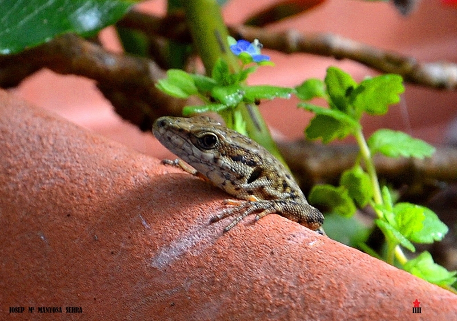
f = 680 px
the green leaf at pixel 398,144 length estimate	1.1 cm
